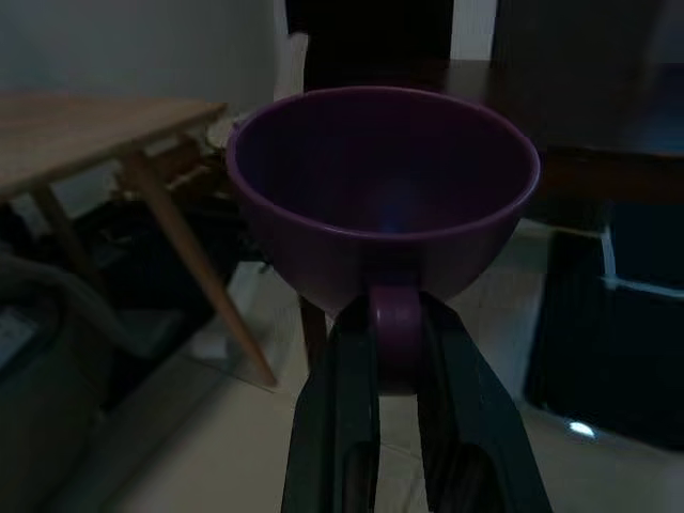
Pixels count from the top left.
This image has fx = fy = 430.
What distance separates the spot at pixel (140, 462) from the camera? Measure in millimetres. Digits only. 915
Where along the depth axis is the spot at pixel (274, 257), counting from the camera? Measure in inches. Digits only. 4.5
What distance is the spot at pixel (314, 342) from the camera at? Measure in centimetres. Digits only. 92.1
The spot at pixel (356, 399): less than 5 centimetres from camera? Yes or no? no
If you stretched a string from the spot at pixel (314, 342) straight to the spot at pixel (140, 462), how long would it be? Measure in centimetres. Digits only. 45.0
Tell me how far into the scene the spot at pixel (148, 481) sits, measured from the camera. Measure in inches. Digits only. 34.6
